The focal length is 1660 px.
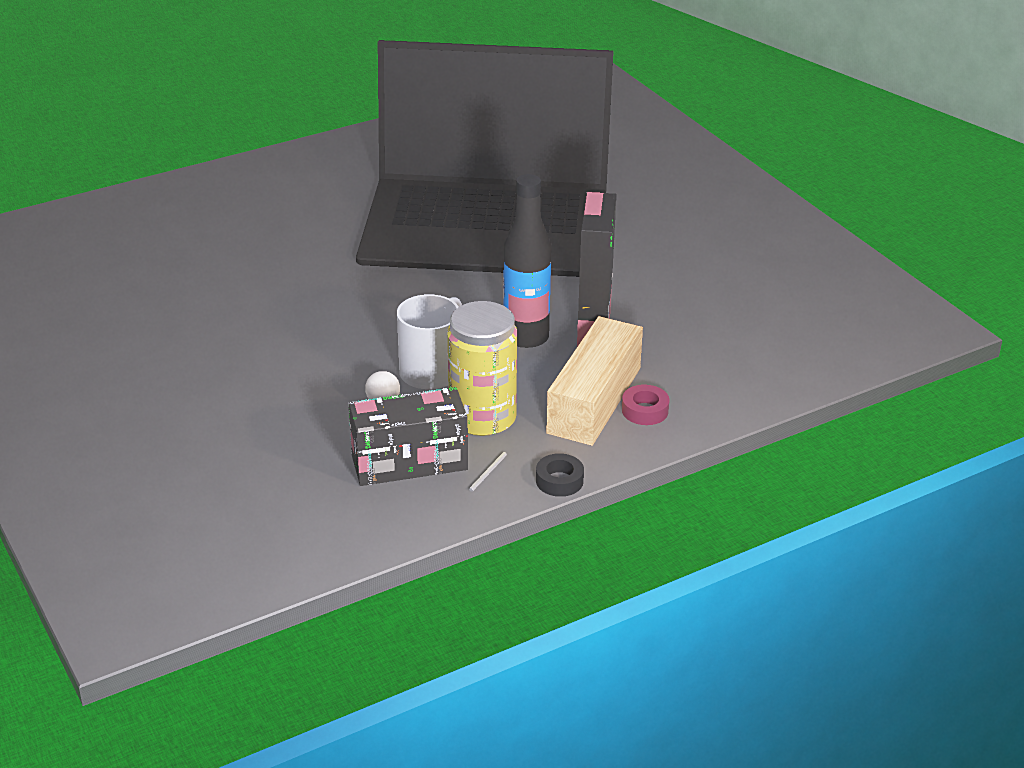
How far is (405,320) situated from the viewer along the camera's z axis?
6.864 feet

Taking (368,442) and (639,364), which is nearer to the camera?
(368,442)

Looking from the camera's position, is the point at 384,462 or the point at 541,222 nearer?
the point at 384,462

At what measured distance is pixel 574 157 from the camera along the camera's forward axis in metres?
2.445

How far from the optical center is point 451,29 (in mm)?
5148

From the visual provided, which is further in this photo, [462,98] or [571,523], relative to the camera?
[571,523]

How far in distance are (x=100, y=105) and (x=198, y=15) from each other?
64.1 cm

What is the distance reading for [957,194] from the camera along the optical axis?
4.356 meters

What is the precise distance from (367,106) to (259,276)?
8.282 ft

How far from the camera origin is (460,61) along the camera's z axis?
7.867 feet

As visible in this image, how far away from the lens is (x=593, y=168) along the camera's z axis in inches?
96.47

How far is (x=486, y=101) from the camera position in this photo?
242.0 cm

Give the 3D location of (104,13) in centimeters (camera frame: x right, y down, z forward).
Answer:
(-127.9, -116.3, 522.3)

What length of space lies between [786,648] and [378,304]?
847mm

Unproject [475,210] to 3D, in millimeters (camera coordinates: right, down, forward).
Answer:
(-53, -251, 2411)

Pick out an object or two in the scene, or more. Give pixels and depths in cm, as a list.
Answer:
- ball (382,385): 202.8 cm
- mug (424,340): 204.0 cm

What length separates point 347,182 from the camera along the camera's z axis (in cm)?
249.9

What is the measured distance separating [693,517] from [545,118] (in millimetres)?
1151
